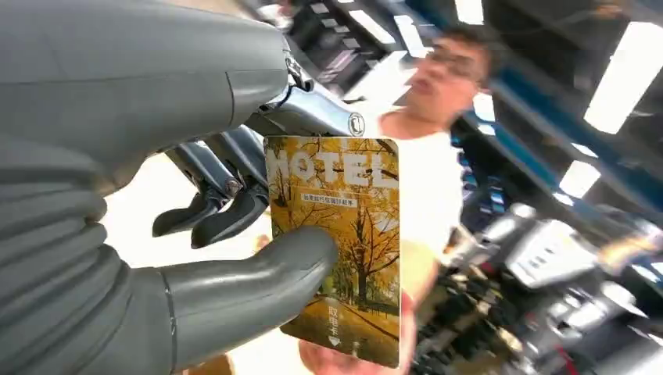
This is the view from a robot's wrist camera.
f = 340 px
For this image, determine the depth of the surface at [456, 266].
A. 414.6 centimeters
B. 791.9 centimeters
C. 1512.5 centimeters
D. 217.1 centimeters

D

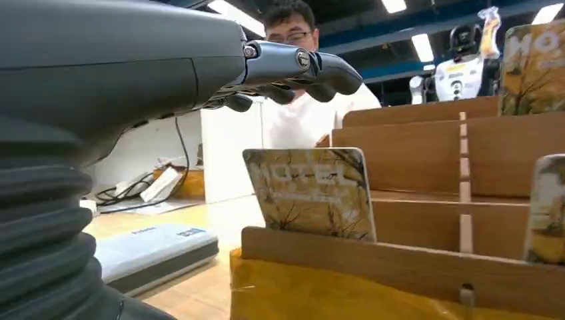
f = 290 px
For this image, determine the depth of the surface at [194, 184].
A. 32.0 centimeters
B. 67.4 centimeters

B

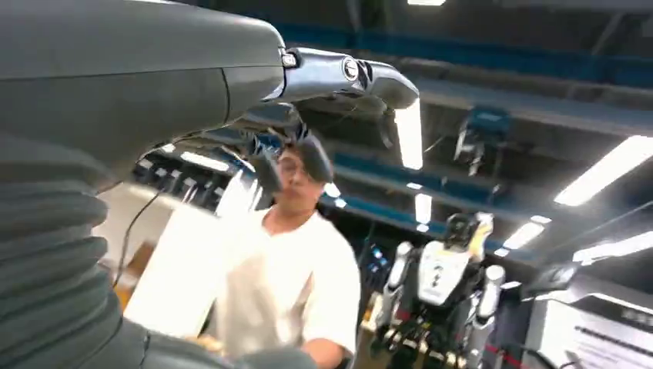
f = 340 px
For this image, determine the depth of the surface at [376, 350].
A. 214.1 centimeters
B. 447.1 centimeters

A

